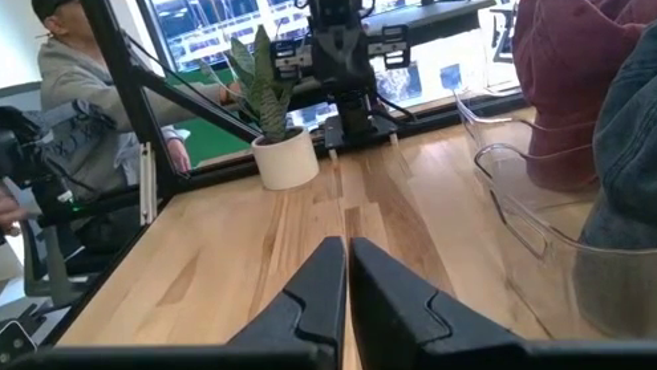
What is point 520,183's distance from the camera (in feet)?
1.68

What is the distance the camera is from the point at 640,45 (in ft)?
1.04

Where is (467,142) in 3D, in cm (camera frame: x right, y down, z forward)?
(21.5, -6.6, 67.5)

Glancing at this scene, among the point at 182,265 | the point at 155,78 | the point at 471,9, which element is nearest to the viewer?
the point at 182,265

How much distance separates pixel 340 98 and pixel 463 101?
0.839ft

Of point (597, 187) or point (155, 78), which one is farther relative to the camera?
point (155, 78)

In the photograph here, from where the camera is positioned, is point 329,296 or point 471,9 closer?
point 329,296

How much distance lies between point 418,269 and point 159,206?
552 mm

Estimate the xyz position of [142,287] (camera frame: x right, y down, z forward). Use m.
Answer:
(-0.229, 0.126, 0.520)

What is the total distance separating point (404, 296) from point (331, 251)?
0.02 metres

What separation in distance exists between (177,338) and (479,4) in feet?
3.83

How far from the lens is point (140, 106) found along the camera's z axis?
0.75 metres

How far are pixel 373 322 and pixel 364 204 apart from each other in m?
0.49

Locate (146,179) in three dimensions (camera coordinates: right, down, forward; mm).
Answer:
(-328, -10, 762)

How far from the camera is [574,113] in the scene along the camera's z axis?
0.41m

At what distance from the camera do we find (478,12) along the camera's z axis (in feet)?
3.94

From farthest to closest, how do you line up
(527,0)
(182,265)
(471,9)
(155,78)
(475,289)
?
(471,9), (155,78), (182,265), (527,0), (475,289)

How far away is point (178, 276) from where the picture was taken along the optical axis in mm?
523

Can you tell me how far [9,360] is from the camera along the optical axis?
39.5 centimetres

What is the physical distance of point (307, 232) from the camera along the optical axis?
0.54 meters

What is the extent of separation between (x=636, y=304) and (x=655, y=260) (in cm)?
3.2

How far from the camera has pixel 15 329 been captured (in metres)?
0.41

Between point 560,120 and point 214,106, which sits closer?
point 560,120
